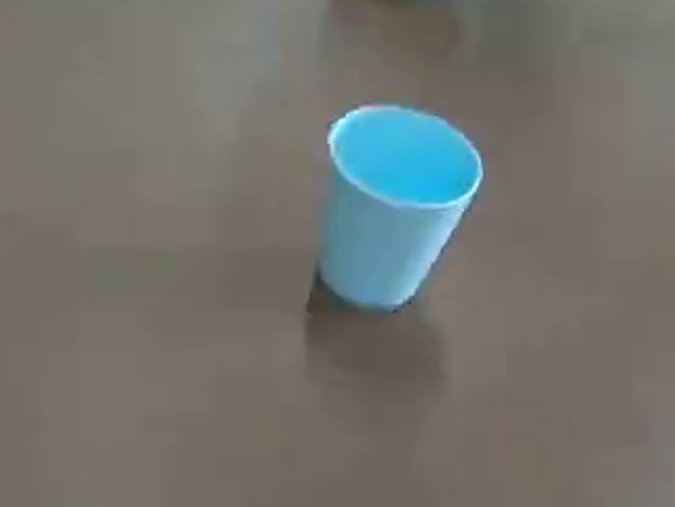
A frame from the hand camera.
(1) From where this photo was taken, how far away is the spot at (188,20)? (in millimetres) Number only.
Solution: 612
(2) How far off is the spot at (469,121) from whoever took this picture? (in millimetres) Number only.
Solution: 614
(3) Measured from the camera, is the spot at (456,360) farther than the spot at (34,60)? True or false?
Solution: False
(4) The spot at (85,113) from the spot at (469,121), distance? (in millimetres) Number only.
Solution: 270
